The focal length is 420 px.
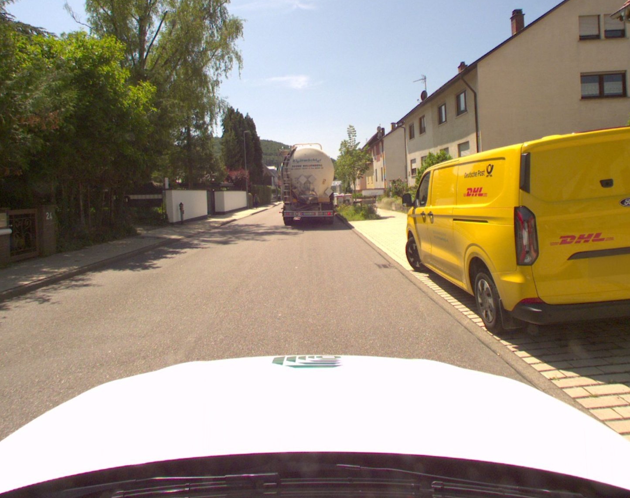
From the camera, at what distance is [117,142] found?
12099 mm

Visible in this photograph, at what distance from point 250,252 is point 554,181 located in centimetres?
853

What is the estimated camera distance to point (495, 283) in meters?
4.28

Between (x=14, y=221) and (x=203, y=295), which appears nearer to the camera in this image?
(x=203, y=295)

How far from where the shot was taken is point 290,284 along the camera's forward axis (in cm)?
729

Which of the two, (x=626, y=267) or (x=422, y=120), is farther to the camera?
(x=422, y=120)

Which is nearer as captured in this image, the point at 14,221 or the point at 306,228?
the point at 14,221

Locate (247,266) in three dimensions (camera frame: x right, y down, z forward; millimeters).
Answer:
(-1454, 337, 9174)

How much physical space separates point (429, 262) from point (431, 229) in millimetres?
885

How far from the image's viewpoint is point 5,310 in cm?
592

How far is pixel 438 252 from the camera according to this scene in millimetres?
6326

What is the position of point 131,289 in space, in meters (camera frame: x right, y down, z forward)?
(-3.11, 0.66, 7.19)

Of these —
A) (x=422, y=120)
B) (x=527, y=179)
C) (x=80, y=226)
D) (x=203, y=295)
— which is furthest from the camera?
(x=422, y=120)

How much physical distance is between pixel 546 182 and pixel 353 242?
943 cm

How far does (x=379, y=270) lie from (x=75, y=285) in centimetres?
564

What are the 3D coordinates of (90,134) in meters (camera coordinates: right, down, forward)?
(-6.07, -3.03, 10.91)

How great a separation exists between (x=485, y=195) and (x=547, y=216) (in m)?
0.77

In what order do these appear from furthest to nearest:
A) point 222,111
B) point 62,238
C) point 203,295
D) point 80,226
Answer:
point 222,111, point 80,226, point 62,238, point 203,295

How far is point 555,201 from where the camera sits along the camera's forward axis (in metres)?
3.75

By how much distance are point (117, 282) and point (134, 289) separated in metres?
0.88

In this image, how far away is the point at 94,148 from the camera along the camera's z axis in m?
11.5

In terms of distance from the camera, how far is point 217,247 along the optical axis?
1269cm

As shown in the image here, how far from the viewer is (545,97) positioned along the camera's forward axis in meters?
20.1
